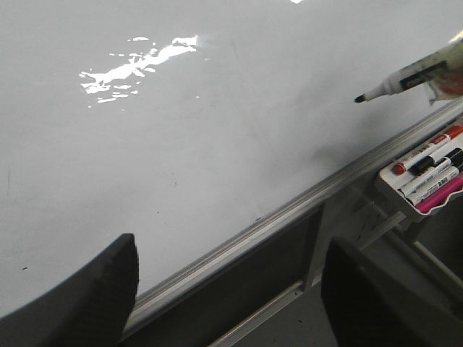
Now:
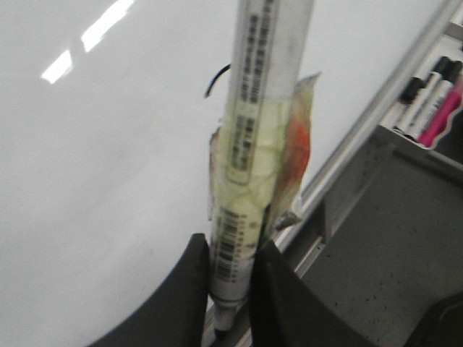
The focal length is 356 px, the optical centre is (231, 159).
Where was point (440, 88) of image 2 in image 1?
[447, 171]
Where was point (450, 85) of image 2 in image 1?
[456, 171]
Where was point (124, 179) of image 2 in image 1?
[184, 111]
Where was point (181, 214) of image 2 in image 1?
[213, 160]
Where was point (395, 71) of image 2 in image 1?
[412, 125]
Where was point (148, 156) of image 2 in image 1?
[207, 102]
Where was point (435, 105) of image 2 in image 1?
[439, 182]
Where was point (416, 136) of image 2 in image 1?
[415, 202]
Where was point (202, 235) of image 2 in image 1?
on the gripper
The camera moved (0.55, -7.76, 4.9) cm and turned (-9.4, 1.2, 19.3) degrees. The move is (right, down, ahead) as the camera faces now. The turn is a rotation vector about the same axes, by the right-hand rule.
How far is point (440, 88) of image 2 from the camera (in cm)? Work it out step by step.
Same point in image 1: (447, 171)
Lens distortion: small
Corrected for the turn = (447, 171) rotated by (9.4, -1.2, -19.3) degrees = (424, 42)
Shift in y = 42 - 88 = -46 px
Pixels from centre = 42 - 159 = -117 px
Depth = (focal length · move down - pixels from centre · move ahead) / shift = (356 · (-7.76) - (-117) · 4.9) / (-46) = (-2762.56 - (-573.3)) / (-46) = -2189.26 / (-46) = 47.6 cm
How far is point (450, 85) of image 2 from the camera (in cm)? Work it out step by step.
Same point in image 1: (456, 171)
Lens distortion: small
Corrected for the turn = (456, 171) rotated by (9.4, -1.2, -19.3) degrees = (433, 38)
Shift in y = 38 - 85 = -47 px
Pixels from centre = 38 - 159 = -121 px
Depth = (focal length · move down - pixels from centre · move ahead) / shift = (356 · (-7.76) - (-121) · 4.9) / (-47) = (-2762.56 - (-592.9)) / (-47) = -2169.66 / (-47) = 46.2 cm
